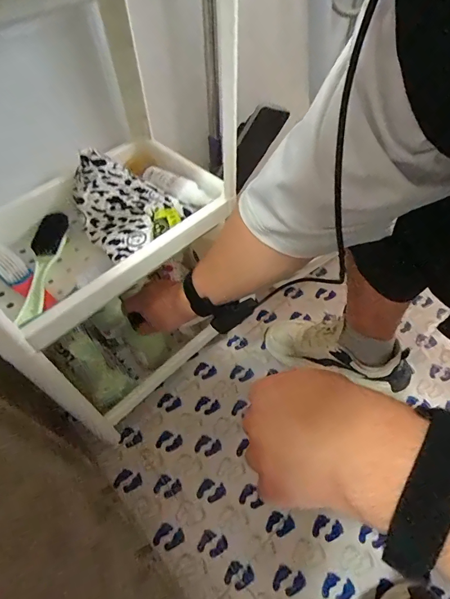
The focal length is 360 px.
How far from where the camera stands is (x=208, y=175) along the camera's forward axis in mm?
555

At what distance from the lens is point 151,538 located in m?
0.61

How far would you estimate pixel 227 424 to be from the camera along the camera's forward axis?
0.72m

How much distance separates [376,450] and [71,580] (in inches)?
24.08

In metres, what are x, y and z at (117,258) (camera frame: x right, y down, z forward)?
(-0.143, -0.055, 0.475)

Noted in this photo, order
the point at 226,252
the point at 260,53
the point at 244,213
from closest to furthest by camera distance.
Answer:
the point at 244,213 → the point at 226,252 → the point at 260,53

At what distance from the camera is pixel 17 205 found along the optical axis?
0.50 m

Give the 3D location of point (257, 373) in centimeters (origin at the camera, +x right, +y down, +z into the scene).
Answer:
(7.1, 16.4, 78.8)

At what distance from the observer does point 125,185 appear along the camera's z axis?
1.772 feet

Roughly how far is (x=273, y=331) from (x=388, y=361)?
9.11 inches

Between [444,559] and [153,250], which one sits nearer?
[444,559]

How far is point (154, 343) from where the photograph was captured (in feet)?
2.34

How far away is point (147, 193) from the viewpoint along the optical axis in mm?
526

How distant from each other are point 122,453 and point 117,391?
0.435 feet

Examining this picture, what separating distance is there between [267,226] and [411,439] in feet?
0.79

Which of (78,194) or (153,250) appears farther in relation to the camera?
(78,194)

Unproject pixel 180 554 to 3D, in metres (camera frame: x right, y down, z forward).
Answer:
(-0.072, 0.419, 0.588)

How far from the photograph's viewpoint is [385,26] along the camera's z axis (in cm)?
22.9

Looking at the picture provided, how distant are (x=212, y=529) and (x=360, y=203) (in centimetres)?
58.4

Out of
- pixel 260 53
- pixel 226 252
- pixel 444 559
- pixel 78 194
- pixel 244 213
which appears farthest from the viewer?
pixel 260 53

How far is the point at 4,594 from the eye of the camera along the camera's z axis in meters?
0.53

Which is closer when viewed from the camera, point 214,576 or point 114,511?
point 214,576

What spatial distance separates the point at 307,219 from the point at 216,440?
1.711ft
